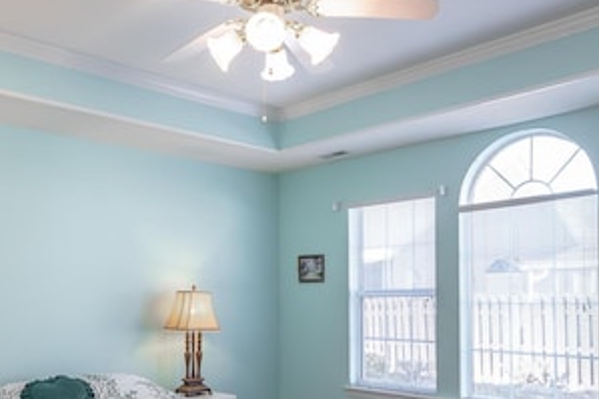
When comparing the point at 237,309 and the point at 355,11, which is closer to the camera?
the point at 355,11

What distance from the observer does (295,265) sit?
18.4 feet

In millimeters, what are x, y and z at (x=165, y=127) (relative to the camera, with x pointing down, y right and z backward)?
(-467, -905, -4261)

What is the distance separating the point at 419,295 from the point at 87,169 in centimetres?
262

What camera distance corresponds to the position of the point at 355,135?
4.63m

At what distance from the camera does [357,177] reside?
527 cm

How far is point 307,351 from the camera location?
542cm

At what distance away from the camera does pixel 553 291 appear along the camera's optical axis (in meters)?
4.23

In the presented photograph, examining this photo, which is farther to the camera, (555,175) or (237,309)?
(237,309)

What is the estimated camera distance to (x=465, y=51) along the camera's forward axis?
13.1ft

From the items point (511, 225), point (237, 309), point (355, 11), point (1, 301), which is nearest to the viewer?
point (355, 11)

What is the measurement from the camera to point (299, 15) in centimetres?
343

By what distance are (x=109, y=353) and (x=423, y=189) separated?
8.52 feet

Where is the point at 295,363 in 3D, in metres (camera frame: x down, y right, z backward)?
(1.46, -0.04, -5.49)

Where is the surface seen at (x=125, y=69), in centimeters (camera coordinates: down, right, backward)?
(-80, -110, -402)

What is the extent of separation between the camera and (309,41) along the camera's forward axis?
2749 mm

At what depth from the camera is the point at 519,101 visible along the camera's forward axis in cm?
396

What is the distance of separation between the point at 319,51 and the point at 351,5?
0.23 metres

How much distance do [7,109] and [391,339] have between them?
3227 mm

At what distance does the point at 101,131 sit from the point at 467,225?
263 centimetres

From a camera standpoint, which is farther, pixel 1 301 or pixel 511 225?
pixel 511 225

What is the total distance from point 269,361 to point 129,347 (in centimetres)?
149

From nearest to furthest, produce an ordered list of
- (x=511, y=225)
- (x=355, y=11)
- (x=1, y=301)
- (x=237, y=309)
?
(x=355, y=11), (x=1, y=301), (x=511, y=225), (x=237, y=309)
